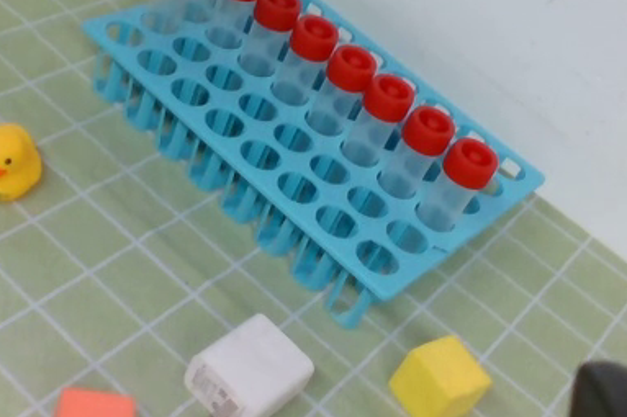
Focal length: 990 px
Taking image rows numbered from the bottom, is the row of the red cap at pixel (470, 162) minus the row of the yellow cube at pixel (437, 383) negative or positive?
Positive
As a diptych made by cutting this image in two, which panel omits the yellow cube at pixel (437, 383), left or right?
Left
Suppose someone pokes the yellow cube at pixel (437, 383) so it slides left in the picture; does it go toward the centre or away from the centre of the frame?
Toward the centre
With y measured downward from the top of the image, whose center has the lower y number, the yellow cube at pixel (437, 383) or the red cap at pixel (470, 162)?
The red cap
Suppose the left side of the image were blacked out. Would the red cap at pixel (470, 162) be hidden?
No
